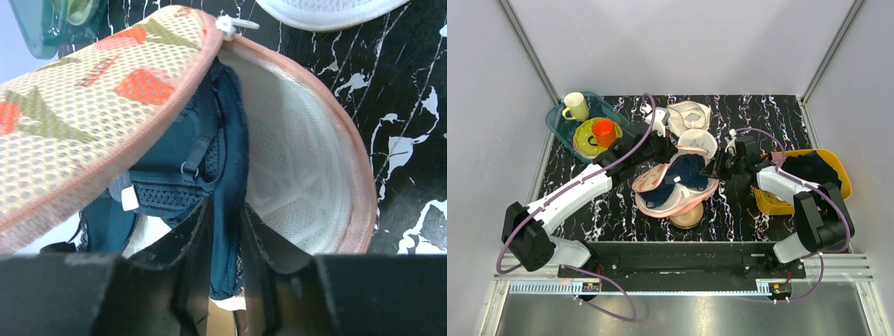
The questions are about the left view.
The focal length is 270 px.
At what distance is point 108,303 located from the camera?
0.03 meters

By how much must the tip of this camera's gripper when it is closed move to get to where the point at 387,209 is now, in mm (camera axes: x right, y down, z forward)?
(103, 5, 21)

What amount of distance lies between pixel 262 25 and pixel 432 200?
6.46 inches

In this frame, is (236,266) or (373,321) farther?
(236,266)

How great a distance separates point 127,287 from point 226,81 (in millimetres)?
113

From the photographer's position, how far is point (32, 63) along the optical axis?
23.79 inches

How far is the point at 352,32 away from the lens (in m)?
0.16

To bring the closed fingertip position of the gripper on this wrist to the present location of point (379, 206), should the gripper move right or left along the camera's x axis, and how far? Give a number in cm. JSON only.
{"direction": "right", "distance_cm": 9.9}

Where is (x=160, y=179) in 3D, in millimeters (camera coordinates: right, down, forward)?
(-41, 5, 174)

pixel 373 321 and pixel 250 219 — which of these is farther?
pixel 250 219

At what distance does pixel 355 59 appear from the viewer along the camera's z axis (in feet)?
0.54

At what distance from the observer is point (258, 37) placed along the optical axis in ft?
0.69

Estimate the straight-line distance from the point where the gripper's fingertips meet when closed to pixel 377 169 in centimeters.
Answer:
10.0

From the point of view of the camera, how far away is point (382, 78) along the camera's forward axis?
15.6 centimetres

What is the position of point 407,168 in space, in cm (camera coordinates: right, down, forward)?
(10.5, -0.1, 15.7)

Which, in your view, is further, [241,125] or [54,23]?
[54,23]

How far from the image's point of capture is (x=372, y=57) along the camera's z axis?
158 mm

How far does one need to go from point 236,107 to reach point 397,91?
9.5cm

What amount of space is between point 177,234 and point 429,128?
0.14 meters

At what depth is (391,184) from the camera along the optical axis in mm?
165

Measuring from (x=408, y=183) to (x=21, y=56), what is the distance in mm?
748

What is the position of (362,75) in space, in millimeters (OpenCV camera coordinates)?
(82, -57, 164)

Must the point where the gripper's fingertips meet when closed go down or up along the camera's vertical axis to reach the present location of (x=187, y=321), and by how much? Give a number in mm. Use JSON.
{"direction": "down", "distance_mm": 17}

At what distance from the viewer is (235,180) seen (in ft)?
0.44

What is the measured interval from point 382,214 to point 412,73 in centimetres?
8.4

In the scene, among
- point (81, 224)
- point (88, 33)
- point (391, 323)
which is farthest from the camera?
point (81, 224)

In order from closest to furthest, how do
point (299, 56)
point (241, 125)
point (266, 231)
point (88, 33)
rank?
point (266, 231) → point (241, 125) → point (299, 56) → point (88, 33)
